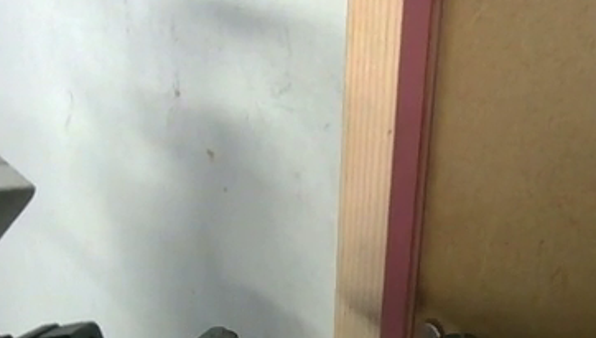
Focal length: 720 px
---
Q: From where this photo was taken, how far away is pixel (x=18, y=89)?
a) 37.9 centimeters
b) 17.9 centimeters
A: a)
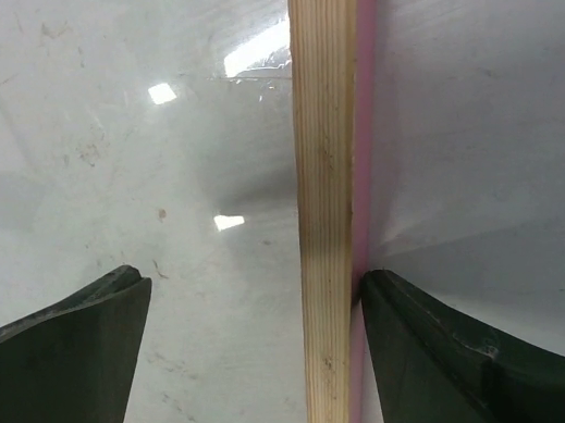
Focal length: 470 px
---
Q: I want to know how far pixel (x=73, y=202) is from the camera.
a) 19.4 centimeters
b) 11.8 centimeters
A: a)
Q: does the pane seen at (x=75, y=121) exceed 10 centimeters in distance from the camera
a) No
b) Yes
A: b)
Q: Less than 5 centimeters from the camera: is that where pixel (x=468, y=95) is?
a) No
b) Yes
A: a)
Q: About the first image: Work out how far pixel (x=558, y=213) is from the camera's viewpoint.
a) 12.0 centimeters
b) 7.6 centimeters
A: a)
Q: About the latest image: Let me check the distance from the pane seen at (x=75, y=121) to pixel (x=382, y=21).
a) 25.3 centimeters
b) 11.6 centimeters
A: b)
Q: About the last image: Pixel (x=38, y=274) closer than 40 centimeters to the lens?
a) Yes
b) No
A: a)
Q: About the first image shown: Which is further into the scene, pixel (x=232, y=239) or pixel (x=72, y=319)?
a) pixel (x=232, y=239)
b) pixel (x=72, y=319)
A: b)
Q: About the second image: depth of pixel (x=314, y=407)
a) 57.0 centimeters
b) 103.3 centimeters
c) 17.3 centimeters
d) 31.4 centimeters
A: c)
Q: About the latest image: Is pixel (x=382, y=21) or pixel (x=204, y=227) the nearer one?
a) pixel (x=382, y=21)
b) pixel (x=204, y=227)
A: a)
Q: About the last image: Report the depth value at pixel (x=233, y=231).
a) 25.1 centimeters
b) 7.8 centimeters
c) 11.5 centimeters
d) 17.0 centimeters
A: d)
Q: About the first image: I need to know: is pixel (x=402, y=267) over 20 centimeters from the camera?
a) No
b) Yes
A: a)
